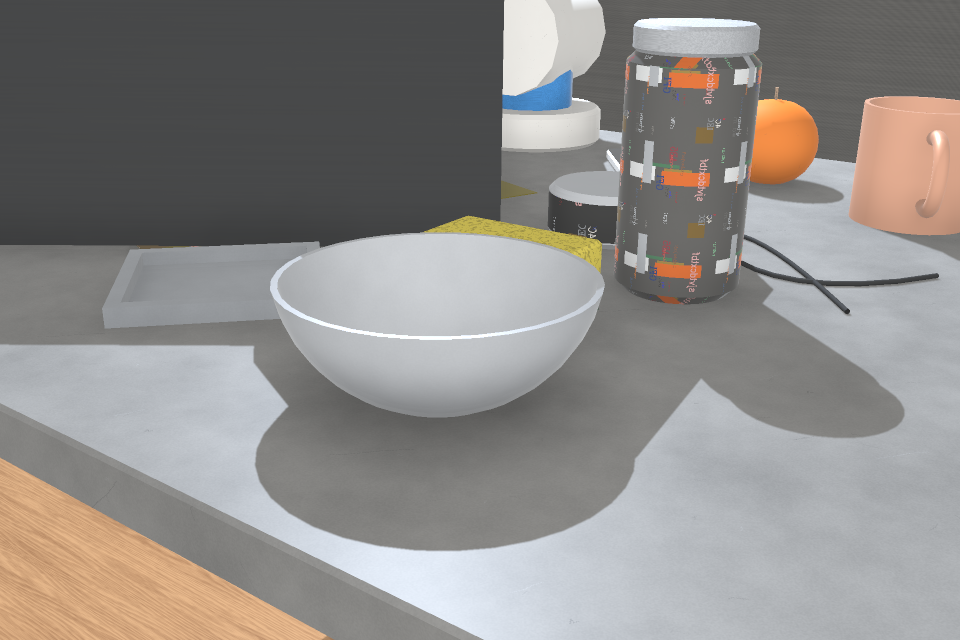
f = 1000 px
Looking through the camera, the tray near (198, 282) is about 576 millimetres away.
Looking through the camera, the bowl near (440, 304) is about 497 millimetres away.
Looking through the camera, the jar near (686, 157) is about 524 millimetres away.
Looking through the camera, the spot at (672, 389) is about 453 millimetres away.
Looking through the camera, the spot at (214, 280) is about 580 millimetres away.
